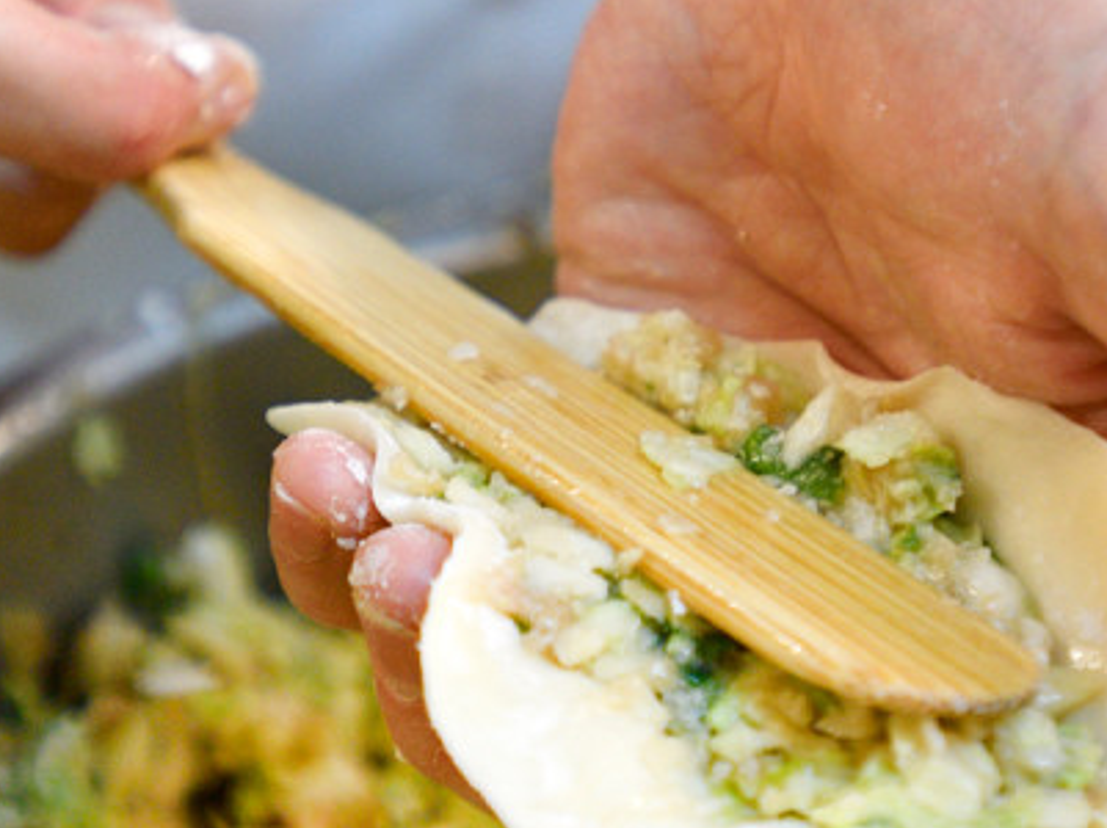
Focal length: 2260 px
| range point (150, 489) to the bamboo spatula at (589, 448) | 8 cm |
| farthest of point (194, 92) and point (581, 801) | Point (194, 92) |
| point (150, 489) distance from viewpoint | 30 cm |
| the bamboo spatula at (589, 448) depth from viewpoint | 24 cm |
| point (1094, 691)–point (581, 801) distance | 6 cm |
